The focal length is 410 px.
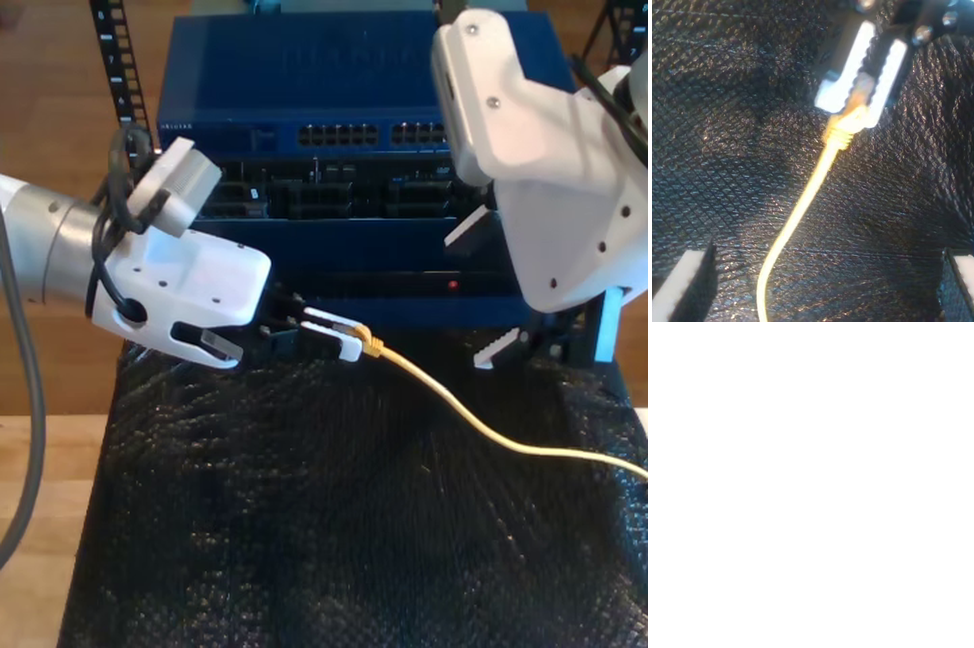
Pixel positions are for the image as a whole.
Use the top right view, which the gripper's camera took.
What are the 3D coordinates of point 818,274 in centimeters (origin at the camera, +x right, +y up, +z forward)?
(0.6, -12.7, 46.2)

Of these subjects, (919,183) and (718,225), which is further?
(919,183)

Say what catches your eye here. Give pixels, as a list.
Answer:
- cable [807, 202]

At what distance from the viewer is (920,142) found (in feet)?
1.634

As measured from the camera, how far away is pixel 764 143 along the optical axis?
459 millimetres

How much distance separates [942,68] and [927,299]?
282mm

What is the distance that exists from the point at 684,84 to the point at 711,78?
0.029 metres

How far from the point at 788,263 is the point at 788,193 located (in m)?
0.077

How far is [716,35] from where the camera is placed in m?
0.449

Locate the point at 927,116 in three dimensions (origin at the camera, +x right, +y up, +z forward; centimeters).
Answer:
(14.1, 5.4, 50.0)

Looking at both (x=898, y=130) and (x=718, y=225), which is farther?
(x=898, y=130)

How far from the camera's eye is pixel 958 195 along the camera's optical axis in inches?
20.06

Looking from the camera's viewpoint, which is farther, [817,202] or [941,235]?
[941,235]

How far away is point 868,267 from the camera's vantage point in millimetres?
477

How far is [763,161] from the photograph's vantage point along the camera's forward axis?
45.8cm

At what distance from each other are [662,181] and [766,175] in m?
0.107

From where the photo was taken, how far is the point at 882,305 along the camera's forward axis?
475mm

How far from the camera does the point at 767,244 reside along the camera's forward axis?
453 millimetres
